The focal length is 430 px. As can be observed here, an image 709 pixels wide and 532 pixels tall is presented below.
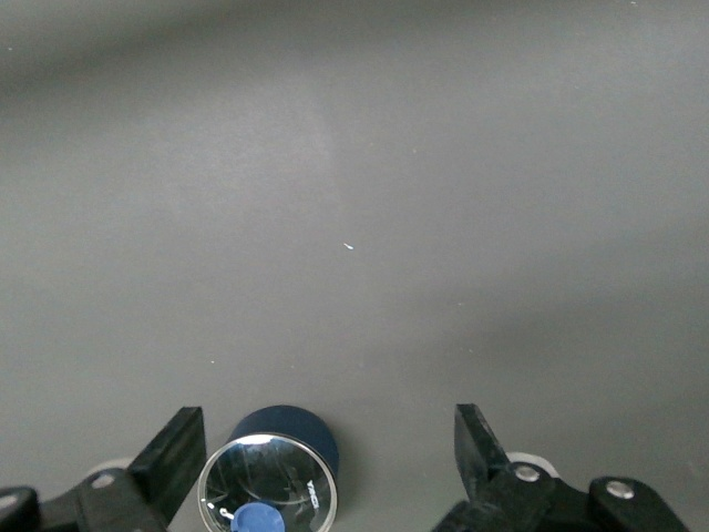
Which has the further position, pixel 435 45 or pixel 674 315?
pixel 674 315

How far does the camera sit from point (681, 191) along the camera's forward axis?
0.529 metres

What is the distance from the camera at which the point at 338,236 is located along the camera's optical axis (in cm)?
55.2

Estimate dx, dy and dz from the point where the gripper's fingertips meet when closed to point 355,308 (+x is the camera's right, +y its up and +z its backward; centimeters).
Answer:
(0.6, 1.2, -40.2)

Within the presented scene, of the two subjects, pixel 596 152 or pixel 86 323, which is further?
pixel 86 323

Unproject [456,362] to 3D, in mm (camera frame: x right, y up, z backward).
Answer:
(132, -123, -573)

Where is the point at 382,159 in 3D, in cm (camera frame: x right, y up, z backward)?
(3.1, 13.9, -53.5)

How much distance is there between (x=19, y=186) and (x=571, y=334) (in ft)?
2.455

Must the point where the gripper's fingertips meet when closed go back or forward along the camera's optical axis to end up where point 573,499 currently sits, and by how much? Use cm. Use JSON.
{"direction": "back", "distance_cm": 6.2}

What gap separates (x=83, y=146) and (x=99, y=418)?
0.373 m

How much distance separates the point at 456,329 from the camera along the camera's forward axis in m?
0.566

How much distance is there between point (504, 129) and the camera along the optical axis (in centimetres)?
52.4

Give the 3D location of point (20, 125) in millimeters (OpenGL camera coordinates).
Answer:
(-431, 185, -543)

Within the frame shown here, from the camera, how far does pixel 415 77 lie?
518 millimetres

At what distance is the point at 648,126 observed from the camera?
0.518 meters

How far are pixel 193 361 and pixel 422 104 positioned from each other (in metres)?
0.451

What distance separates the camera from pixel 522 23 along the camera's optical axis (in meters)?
0.505

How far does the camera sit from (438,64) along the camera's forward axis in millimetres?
515

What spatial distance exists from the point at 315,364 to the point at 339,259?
0.146 metres

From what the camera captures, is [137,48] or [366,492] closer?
[137,48]

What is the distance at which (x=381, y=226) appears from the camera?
548mm

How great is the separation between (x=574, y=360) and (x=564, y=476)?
0.168m

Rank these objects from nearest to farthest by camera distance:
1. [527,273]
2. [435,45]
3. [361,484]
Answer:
[435,45], [527,273], [361,484]

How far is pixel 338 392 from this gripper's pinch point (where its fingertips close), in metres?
0.434

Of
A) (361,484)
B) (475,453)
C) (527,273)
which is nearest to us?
(475,453)

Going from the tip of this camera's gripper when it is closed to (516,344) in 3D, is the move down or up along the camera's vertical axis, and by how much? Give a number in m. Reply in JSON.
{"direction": "down", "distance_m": 0.035}

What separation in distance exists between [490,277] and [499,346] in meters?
0.094
